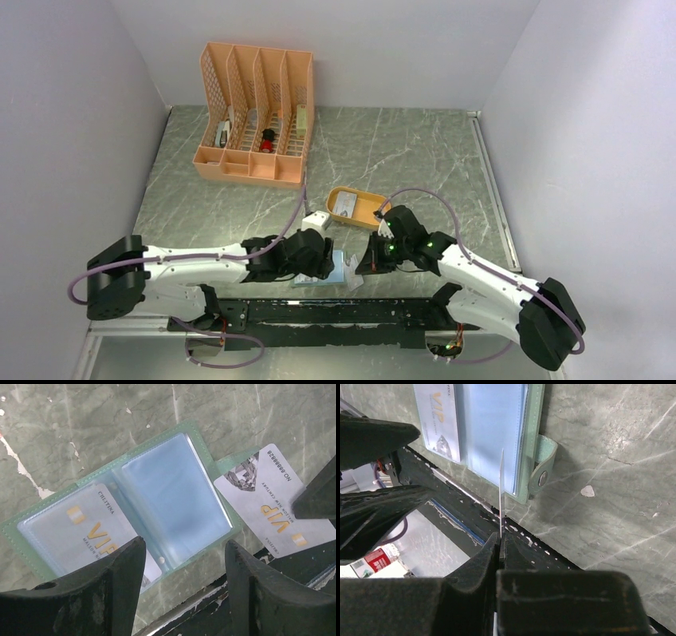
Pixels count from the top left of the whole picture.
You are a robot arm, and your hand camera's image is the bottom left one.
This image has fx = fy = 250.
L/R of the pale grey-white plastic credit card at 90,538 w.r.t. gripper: left
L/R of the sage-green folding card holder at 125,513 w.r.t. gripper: left
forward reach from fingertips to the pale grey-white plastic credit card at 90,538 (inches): 0.6
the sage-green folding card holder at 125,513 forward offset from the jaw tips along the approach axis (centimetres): 3.5
